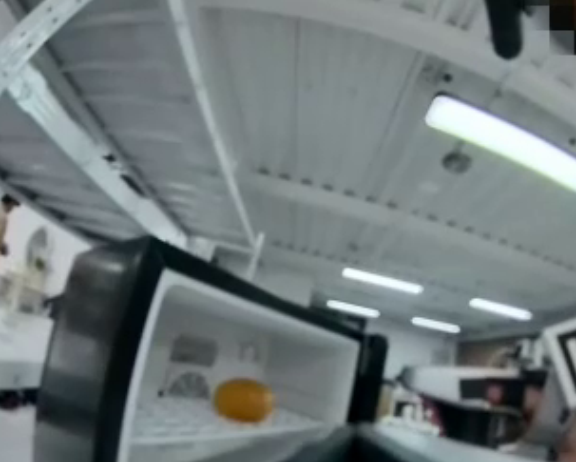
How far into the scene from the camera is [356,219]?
11.076 feet

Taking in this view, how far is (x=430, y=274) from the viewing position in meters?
4.17

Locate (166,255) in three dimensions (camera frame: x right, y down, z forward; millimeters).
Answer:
(-102, 18, 240)

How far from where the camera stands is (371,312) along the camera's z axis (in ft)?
14.88

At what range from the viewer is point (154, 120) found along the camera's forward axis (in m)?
1.08

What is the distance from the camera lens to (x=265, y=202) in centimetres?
366.7

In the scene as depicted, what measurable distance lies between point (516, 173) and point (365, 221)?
1.76 metres

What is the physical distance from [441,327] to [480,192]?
9.833ft

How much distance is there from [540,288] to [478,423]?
480.8 centimetres

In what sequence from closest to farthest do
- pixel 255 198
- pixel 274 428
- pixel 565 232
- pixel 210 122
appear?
pixel 274 428, pixel 210 122, pixel 565 232, pixel 255 198

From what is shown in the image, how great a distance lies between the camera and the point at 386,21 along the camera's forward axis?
4.050 ft

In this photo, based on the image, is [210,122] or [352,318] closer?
[210,122]

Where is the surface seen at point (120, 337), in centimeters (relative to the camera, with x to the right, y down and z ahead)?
(-13.2, 7.6, 20.3)

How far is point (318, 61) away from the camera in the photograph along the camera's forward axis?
178.6 centimetres

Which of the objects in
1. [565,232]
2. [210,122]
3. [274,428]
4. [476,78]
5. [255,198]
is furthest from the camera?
[255,198]

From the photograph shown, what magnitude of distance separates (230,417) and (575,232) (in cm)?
351.4

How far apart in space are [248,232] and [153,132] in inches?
34.79

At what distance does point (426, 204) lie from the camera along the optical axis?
272.7 centimetres

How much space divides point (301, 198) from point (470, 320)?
3701 millimetres

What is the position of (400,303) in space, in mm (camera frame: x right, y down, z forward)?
(1877, 1198, 4455)

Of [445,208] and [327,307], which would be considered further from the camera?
[327,307]

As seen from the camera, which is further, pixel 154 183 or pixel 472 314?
pixel 472 314

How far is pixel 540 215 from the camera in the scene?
215.2 cm
